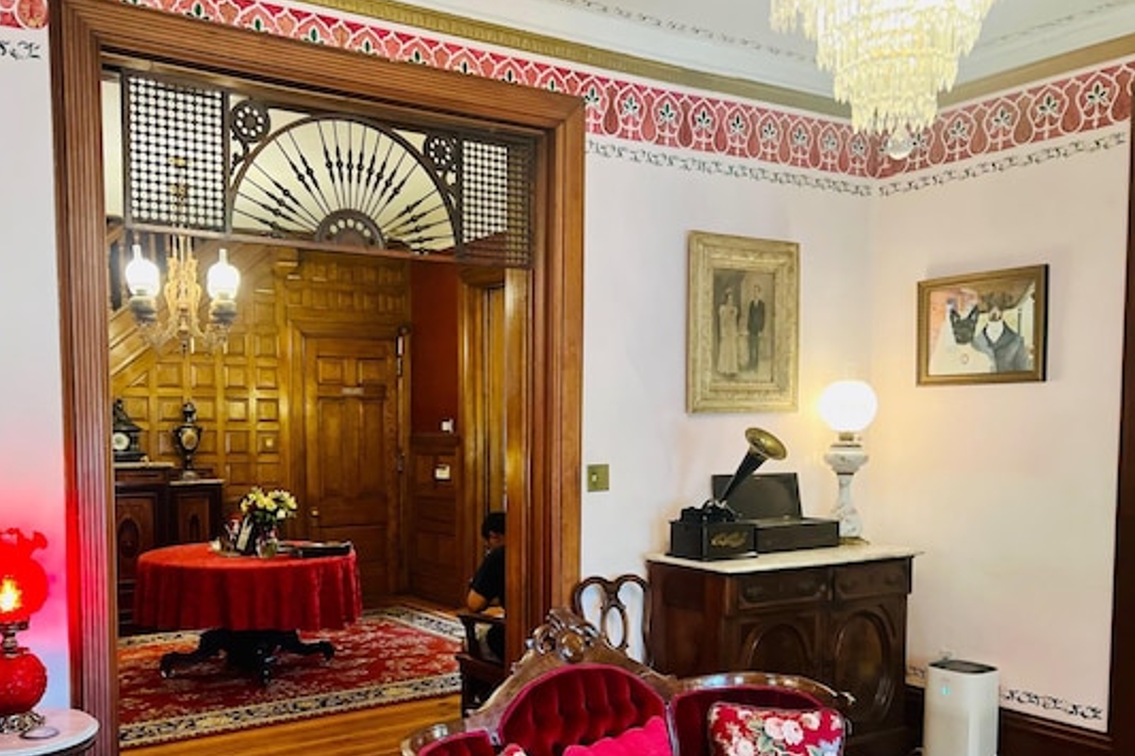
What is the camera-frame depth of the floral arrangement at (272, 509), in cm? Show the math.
Edge pixels: (238, 504), (298, 508)
Real span across the line of sight ≈ 37.2 cm
Apparent span = √((298 - 238)² + (508 - 504)²) = 60 px
Focal length ≈ 1020 px
Depth = focal length · real span / apparent span = 1020 · 37.2 / 60 = 632.4 cm
